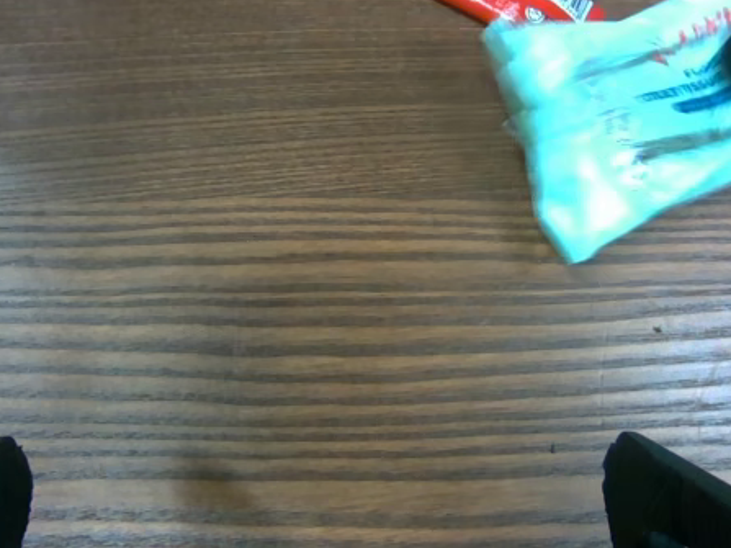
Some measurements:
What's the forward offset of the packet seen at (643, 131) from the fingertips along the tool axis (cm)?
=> 10.8 cm.
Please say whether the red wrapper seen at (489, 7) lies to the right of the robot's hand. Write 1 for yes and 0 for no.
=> 1
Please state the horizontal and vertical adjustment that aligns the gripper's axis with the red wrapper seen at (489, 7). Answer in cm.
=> 6.2 cm right; 7.6 cm up.
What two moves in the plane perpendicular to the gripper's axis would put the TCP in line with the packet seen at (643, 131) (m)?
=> 0.104 m right; 0.039 m up.
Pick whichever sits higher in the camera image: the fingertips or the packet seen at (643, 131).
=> The packet seen at (643, 131).
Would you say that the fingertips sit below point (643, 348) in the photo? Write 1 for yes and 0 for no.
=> 1.
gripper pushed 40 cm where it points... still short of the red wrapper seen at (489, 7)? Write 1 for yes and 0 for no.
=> 0
